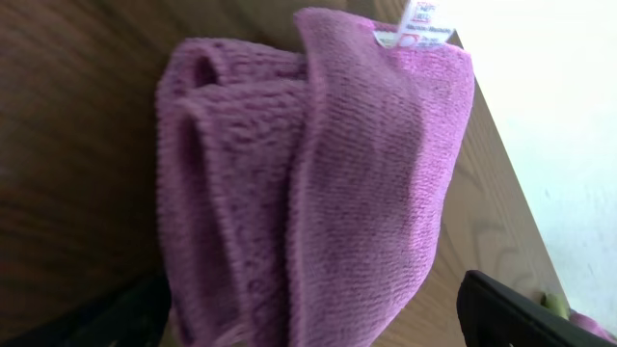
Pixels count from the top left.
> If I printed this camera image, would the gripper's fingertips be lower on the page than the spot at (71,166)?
Yes.
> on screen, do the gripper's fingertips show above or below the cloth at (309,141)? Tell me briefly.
The gripper's fingertips appear below the cloth at (309,141) in the frame.
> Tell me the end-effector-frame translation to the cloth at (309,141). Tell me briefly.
It's 0.001 m right, 0.043 m up and 0.008 m forward.
